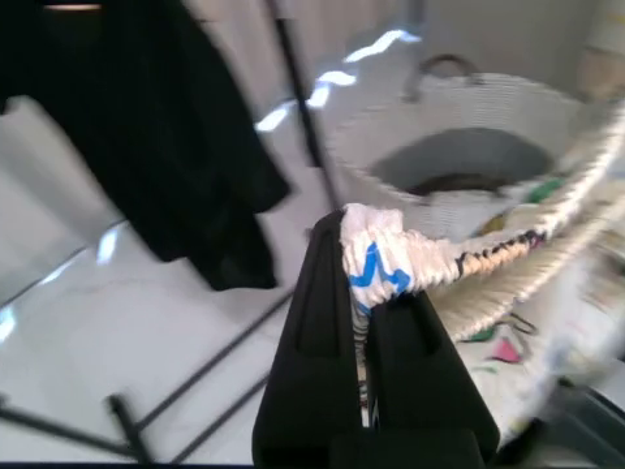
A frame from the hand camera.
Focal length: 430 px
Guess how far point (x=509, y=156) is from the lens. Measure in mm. Depth: 1009 mm.
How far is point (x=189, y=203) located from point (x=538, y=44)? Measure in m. Looks like 1.274 m.
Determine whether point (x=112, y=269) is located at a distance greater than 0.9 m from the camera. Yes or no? Yes.
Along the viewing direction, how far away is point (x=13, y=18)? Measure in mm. 463 mm or so.
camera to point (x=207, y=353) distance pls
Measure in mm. It's about 1161 mm away.
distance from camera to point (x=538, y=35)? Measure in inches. 52.3 in or so.
